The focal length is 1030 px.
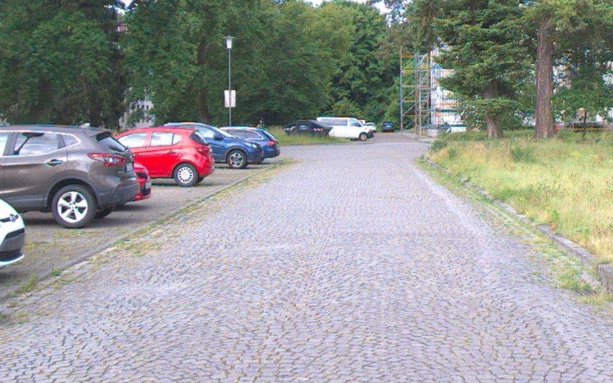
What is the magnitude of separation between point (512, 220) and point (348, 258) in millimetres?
5650

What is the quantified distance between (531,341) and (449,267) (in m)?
3.86

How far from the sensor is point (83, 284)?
452 inches

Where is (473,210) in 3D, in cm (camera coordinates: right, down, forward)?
(303, 32, 1855)

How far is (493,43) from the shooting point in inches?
1898

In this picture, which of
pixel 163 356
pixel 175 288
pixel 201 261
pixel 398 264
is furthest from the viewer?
pixel 201 261

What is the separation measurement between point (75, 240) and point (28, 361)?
8.73 m

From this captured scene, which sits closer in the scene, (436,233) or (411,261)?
(411,261)

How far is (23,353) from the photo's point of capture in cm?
771

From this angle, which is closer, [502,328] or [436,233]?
[502,328]

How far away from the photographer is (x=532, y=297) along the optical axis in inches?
368

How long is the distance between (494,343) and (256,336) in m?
1.73

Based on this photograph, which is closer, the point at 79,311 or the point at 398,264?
the point at 79,311

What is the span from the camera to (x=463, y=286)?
999 centimetres

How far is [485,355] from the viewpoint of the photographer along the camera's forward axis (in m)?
6.85

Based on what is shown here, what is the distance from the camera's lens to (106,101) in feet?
250

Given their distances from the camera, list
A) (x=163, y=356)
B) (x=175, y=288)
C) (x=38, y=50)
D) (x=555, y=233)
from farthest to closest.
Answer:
(x=38, y=50) > (x=555, y=233) > (x=175, y=288) > (x=163, y=356)

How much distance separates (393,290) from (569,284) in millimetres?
2014

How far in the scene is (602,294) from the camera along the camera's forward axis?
9.48 metres

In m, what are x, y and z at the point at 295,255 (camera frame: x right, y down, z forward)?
(-0.12, 0.72, 12.42)

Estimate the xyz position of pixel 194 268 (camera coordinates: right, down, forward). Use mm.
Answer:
(-1239, 820, 11825)

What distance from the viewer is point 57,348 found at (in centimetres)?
772

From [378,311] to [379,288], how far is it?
1.19 meters
